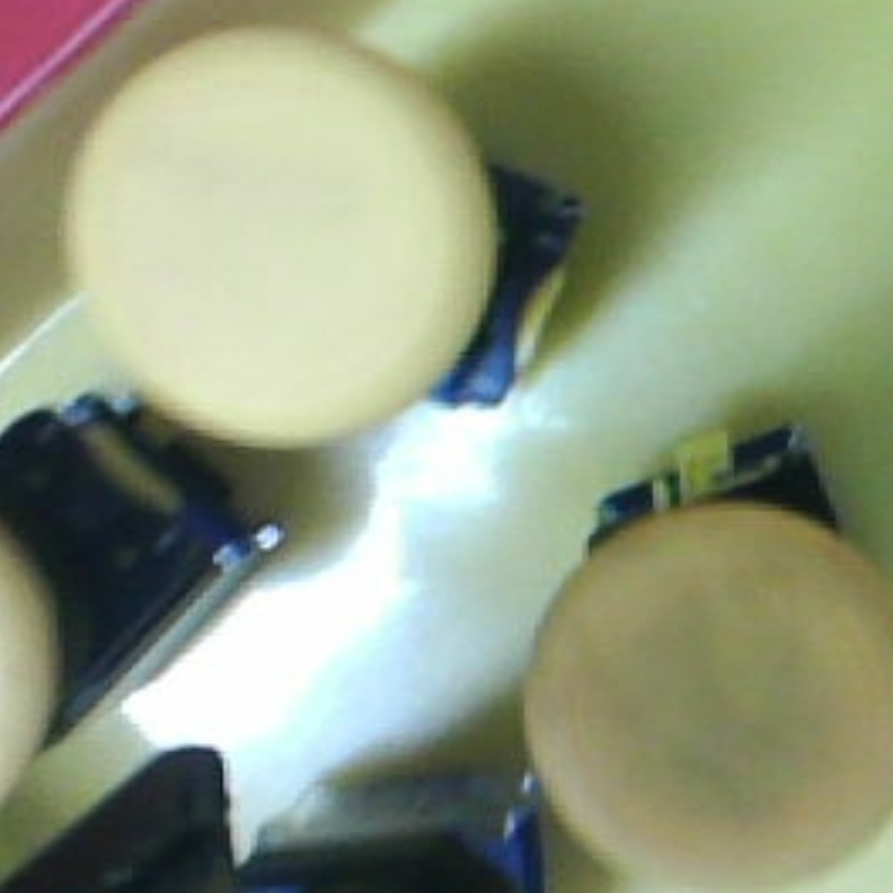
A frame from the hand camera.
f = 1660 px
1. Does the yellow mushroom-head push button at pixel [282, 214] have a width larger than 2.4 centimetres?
yes
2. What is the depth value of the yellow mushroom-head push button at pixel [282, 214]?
I'd say 15.4 centimetres.
